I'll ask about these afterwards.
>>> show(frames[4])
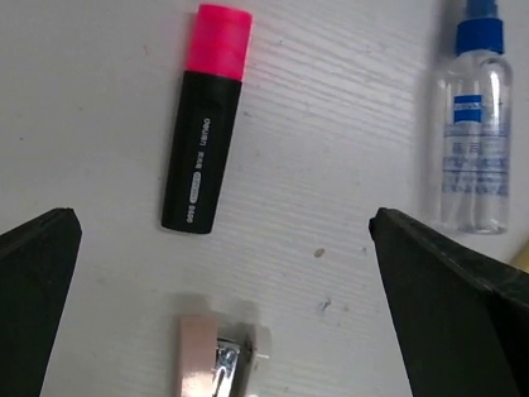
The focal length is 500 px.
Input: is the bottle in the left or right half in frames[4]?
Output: right
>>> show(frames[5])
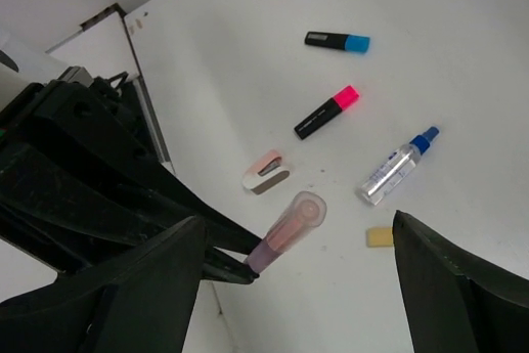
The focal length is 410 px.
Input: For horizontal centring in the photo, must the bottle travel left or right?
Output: left
